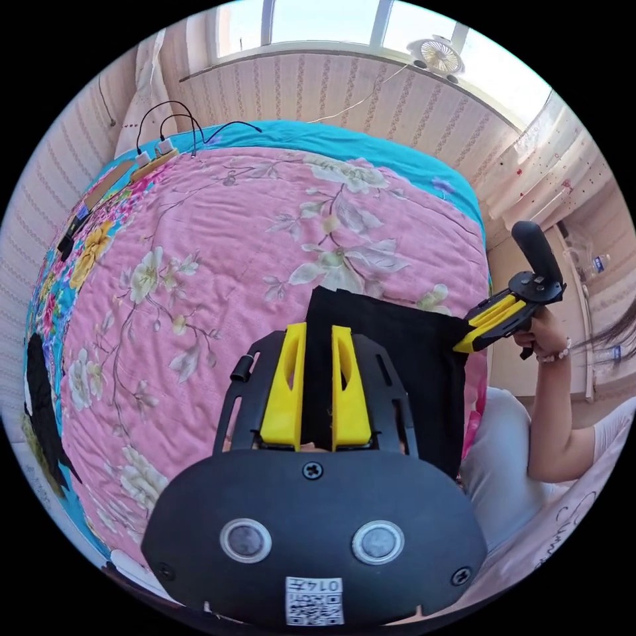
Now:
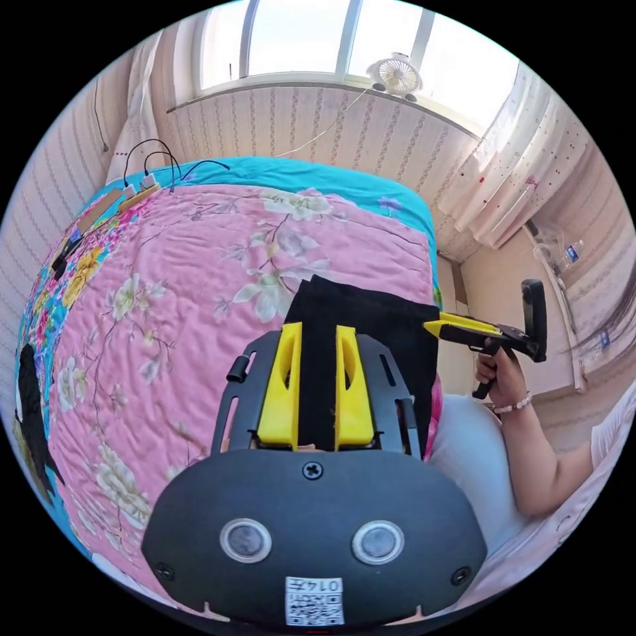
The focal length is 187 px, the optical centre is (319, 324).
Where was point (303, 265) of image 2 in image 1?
[368, 245]
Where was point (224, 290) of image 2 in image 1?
[276, 268]
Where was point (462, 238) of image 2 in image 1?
[493, 225]
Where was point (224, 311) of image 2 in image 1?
[279, 294]
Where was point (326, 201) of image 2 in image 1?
[380, 174]
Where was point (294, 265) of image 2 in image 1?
[359, 244]
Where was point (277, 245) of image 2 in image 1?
[337, 219]
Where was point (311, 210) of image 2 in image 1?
[366, 182]
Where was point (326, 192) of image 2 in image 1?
[378, 164]
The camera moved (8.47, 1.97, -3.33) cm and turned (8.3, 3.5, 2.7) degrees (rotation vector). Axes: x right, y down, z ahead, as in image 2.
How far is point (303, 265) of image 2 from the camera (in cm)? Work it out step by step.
Match in image 1: (368, 245)
Lens distortion: too large to triangulate
Estimated depth ≈ 32.9 cm
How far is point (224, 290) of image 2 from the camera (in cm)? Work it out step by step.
Match in image 1: (276, 268)
Lens distortion: too large to triangulate
Estimated depth ≈ 29.8 cm
